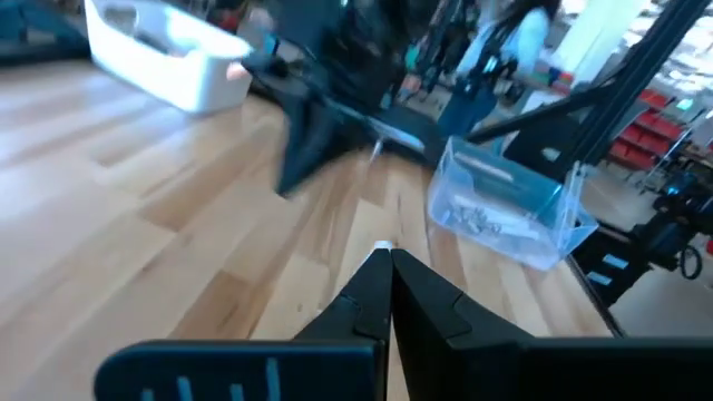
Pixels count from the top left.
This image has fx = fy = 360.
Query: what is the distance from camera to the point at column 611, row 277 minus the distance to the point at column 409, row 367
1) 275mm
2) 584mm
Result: 2
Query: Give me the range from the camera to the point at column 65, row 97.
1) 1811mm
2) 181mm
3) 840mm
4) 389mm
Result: 4
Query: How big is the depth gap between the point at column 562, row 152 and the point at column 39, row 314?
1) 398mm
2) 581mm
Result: 1
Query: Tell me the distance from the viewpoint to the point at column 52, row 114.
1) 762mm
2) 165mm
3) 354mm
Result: 3
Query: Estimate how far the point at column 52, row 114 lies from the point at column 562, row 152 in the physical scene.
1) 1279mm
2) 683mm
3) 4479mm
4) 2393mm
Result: 2
